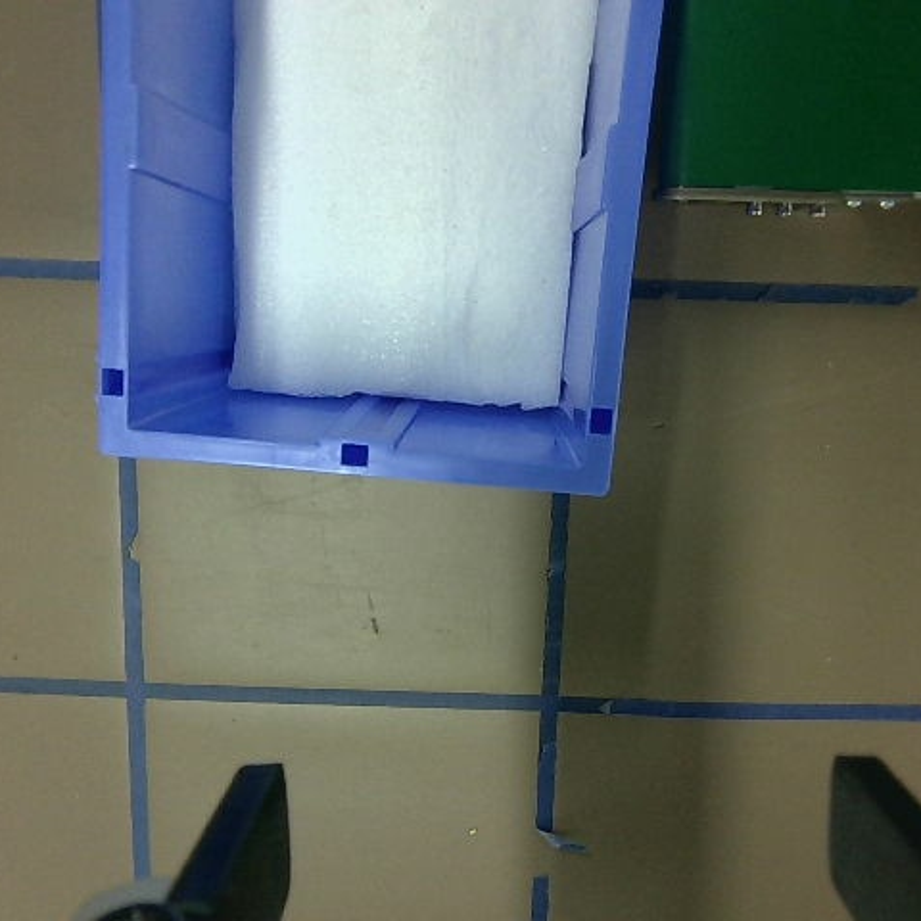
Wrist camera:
Input: Is the gap between the fingertips and the blue bin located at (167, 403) smaller than 20 centimeters?
Output: nope
